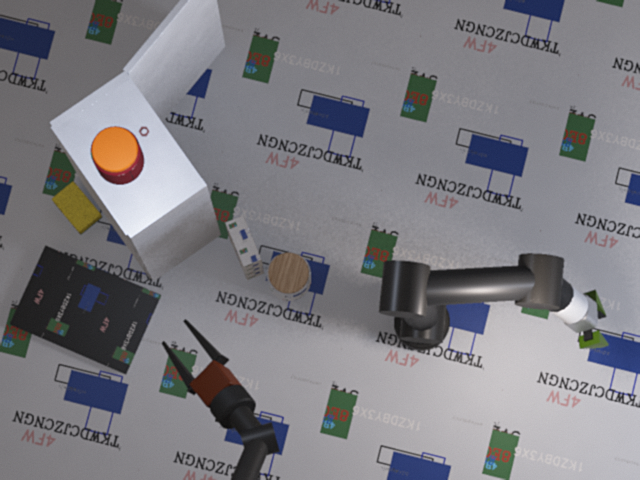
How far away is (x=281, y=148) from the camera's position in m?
4.680

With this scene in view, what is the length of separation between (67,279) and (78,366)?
172 mm

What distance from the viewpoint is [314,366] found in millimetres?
4612

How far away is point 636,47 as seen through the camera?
471.0cm

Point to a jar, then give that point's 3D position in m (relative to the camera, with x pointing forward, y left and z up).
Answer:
(117, 155), at (4.002, 0.344, 0.144)

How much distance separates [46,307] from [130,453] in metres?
0.330

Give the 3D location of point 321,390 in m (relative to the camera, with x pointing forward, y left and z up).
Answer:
(4.604, -0.003, -0.294)

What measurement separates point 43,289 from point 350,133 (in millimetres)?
681

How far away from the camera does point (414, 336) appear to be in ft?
14.706

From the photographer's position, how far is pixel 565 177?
4669 mm

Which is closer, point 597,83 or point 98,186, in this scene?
point 98,186

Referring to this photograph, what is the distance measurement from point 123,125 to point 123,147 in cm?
13.4

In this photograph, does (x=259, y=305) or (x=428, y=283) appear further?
(x=259, y=305)

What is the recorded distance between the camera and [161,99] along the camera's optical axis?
14.860 ft

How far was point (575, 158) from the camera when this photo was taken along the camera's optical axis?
467.5 cm

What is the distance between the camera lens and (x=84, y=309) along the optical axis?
4.615 metres

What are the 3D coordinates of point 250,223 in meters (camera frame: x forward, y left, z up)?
(4.657, 0.137, 0.033)
